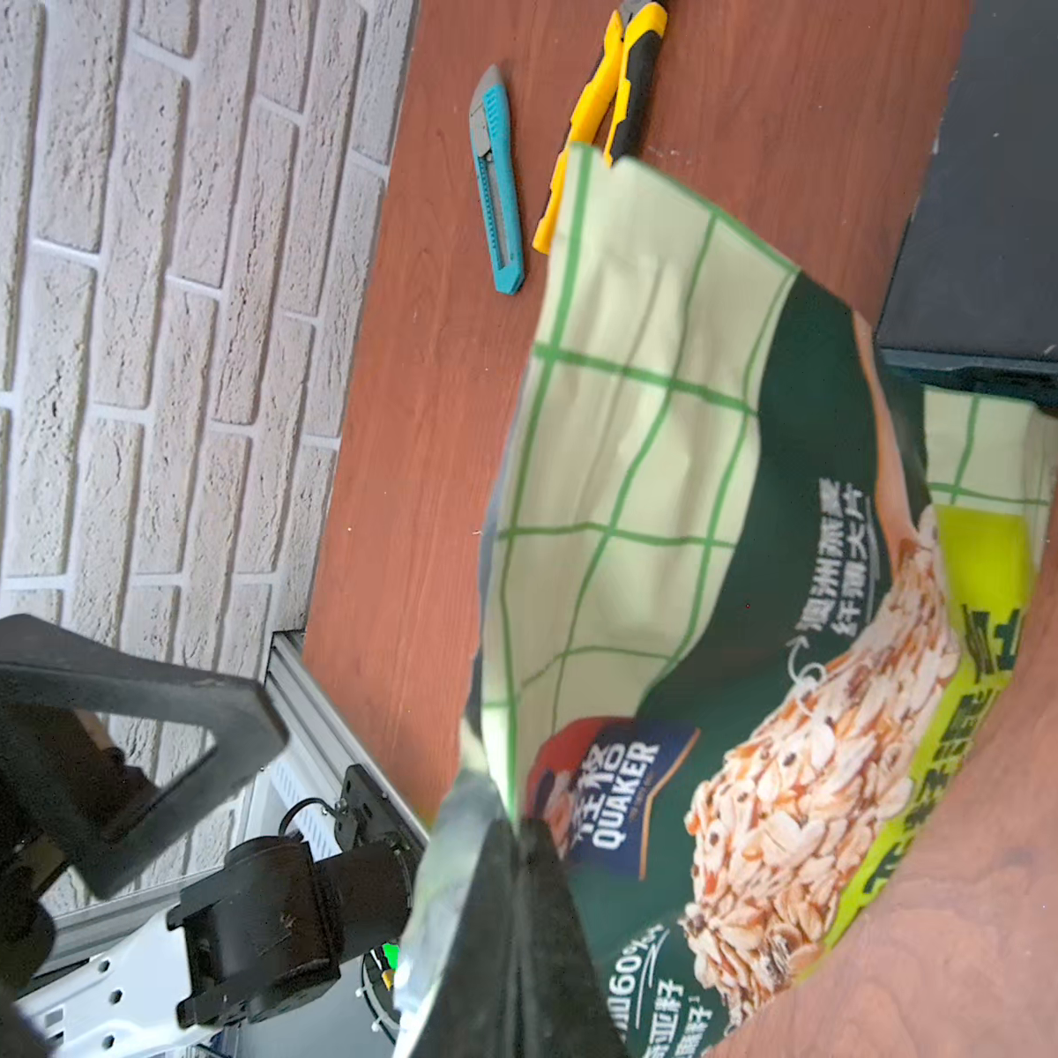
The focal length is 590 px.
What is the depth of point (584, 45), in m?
0.380
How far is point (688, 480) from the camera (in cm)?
9.6
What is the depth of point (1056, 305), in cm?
17.0
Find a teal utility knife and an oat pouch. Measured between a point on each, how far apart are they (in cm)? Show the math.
Teal utility knife: at (491, 115), depth ~ 42.7 cm
Oat pouch: at (761, 553), depth ~ 10.4 cm
Offset across the image ~ 28.3 cm
Depth offset = 42.7 - 10.4 = 32.3 cm
Straight-line distance = sqrt(offset across the image**2 + depth offset**2) = sqrt(28.3**2 + 32.3**2) = 42.9 cm
